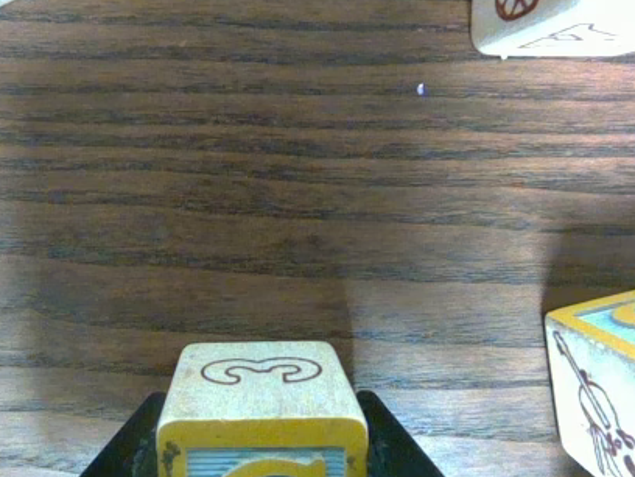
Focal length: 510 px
From the lens, the surface at [143, 384] is about 10 cm away.
Measured from the camera, the surface at [97, 402] is 10 cm away.
The surface at [159, 363] and the surface at [223, 55] sit about 6 cm from each other.
The surface at [50, 301] lies at roughly 9 cm from the camera.
The surface at [458, 438] is at a depth of 11 cm.
Looking through the camera, the surface at [159, 363] is about 10 cm away.
The surface at [209, 74] sits 9 cm from the camera.
The surface at [223, 55] lies at roughly 9 cm from the camera.
